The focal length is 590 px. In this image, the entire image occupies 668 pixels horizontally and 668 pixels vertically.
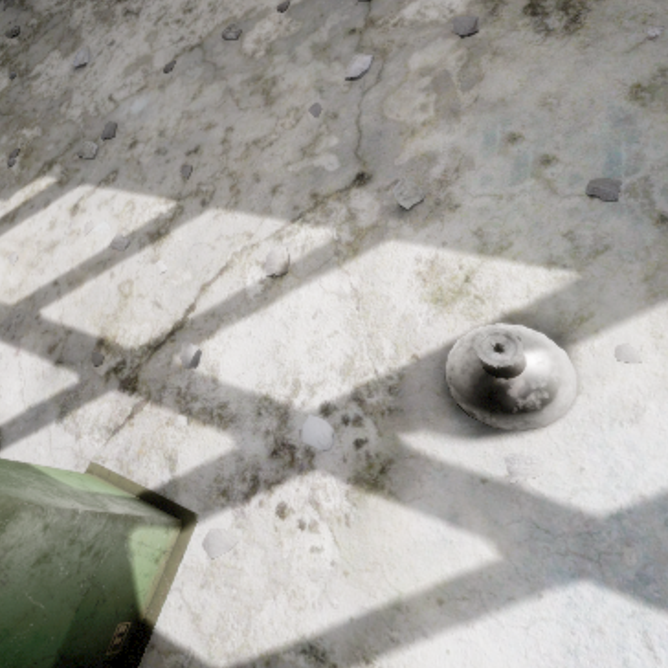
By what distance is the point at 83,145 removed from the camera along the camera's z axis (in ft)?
15.0

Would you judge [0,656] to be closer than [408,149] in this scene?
Yes

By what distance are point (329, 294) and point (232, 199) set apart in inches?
42.1

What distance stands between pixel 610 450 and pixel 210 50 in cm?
394

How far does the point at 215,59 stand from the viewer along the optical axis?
4.43 meters

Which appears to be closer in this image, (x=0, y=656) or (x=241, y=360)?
(x=0, y=656)

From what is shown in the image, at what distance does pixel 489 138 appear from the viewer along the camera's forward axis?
337cm

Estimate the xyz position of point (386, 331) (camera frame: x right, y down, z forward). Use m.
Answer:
(0.28, -0.02, 3.19)

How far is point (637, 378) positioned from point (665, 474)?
0.42m

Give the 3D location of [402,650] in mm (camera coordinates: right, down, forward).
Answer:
(300, 1402, 2657)

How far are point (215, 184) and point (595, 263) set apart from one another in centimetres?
245

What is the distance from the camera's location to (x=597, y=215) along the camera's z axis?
9.86 ft

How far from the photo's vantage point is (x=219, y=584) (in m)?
3.04

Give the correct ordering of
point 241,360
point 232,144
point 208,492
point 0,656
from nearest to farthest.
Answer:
point 0,656 → point 208,492 → point 241,360 → point 232,144

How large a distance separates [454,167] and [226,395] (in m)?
1.86

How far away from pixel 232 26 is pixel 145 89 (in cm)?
85

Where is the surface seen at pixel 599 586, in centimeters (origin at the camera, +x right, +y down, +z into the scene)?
(108, 103, 249)

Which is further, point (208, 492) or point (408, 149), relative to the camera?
point (408, 149)

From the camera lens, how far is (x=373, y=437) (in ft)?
9.92

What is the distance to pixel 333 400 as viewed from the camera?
316cm

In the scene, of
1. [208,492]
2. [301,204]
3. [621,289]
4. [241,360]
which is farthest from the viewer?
[301,204]

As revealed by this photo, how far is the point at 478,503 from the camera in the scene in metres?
2.75

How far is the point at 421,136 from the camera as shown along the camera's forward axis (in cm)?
354
